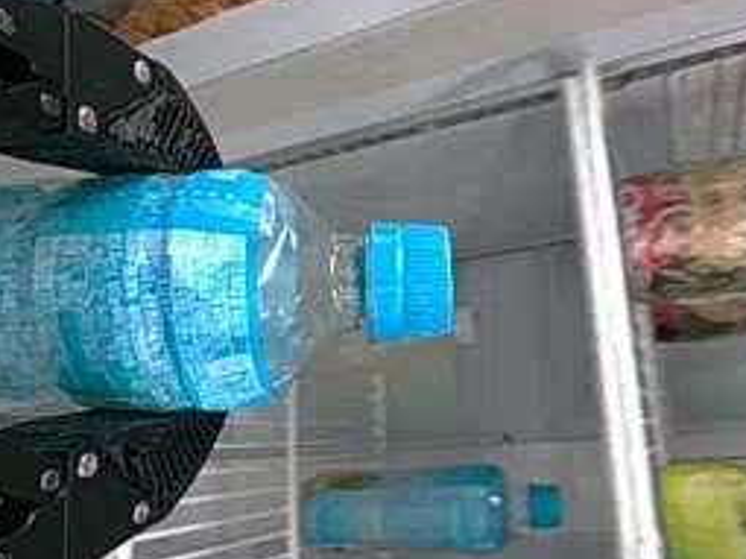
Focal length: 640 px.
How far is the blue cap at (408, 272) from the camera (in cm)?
17.3
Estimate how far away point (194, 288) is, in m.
0.146
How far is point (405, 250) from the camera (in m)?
0.173
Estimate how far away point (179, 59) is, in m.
0.338
